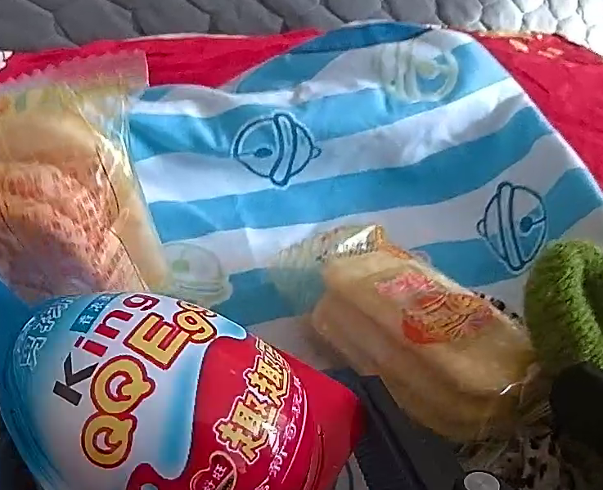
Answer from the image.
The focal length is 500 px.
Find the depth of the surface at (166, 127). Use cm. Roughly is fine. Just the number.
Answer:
20
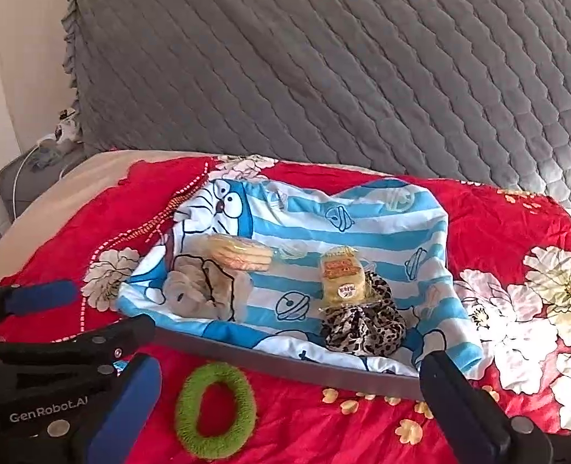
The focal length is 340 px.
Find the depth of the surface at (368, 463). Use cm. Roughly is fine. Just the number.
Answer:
20
